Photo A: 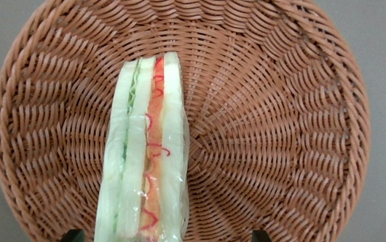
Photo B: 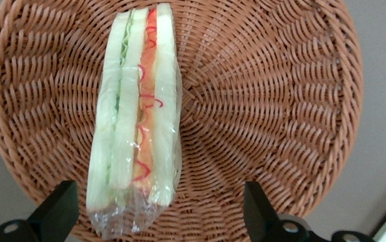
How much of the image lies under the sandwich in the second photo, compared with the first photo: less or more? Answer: More.
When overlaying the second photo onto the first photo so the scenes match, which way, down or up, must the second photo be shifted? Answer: Down.
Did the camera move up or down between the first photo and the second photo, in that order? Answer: Down.
